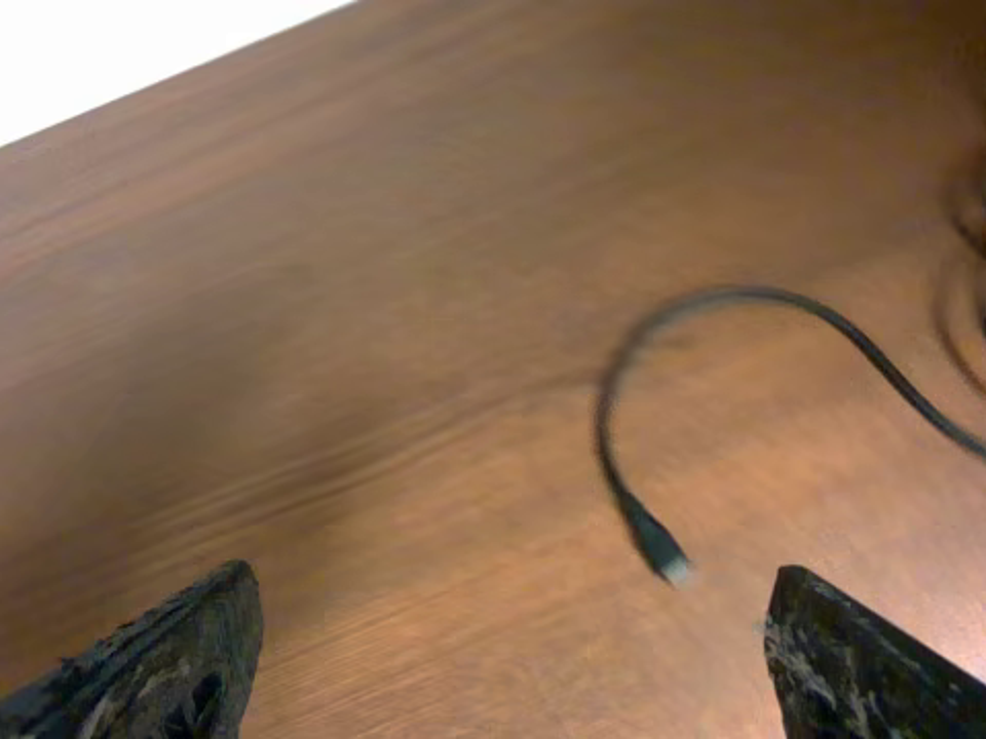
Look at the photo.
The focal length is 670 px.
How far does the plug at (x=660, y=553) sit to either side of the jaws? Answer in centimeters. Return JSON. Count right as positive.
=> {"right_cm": 6.8}
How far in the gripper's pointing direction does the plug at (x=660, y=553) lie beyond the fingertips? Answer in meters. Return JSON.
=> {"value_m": 0.183}
